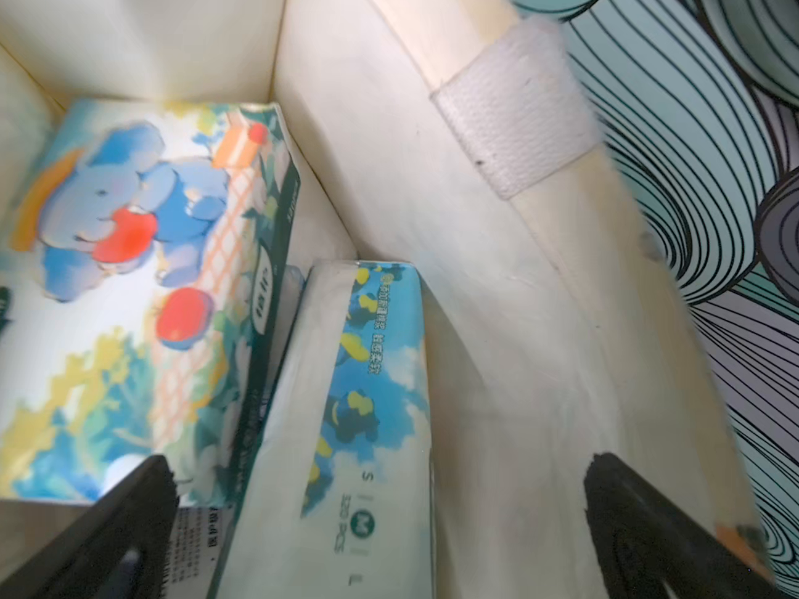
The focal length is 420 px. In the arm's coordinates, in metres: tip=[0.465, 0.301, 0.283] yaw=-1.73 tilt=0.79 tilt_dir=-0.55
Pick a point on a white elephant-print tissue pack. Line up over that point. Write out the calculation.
White elephant-print tissue pack: at (365, 420)
Going straight down, the gripper lands at: (337, 451)
Gap right in the picture ≈ 0.011 m
Gap up in the picture ≈ 0.007 m
Picture right, in the arm's axes = (cos(yaw), sin(yaw)) = (cos(-1.73), sin(-1.73)) = (-0.159, -0.987)
Picture up, in the arm's axes = (-sin(yaw), cos(yaw)) = (0.987, -0.159)
Move = gap right × picture right + gap up × picture up = 0.011 × (-0.159, -0.987) + 0.007 × (0.987, -0.159) = (0.005, -0.012) m
New position = tip + move = (0.465, 0.301) + (0.005, -0.012) = (0.470, 0.289) m
Length of the move = √(0.005² + (-0.012)²) = 0.013 m
Lined up before moving (within 0.02 m)? 0.013 < 0.02, so yes
